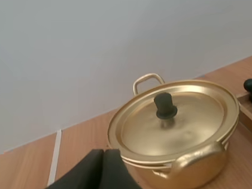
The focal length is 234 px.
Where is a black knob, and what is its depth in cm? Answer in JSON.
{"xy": [164, 106], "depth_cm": 28.9}
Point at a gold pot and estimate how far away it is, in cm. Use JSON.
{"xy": [176, 136], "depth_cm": 26.5}
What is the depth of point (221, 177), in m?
0.285
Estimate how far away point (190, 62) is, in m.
0.497
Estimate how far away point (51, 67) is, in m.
0.452
